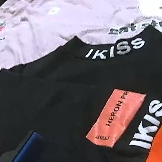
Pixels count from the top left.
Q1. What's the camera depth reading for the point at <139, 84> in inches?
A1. 8.3 inches

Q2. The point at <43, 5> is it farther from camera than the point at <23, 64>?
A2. yes

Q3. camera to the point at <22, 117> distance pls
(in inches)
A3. 9.5 inches

